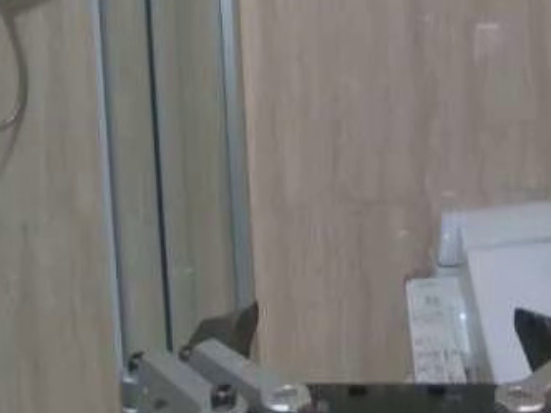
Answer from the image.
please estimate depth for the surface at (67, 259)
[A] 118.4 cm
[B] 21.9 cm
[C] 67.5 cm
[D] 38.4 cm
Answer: A
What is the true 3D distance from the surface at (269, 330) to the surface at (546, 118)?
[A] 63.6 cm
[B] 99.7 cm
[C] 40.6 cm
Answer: A
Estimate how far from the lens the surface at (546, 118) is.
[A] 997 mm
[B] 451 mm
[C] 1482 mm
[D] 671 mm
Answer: A
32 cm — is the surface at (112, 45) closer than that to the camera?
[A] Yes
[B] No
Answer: B
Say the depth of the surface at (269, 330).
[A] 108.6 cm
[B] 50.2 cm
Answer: A
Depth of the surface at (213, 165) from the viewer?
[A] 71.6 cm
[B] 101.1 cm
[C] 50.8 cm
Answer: B
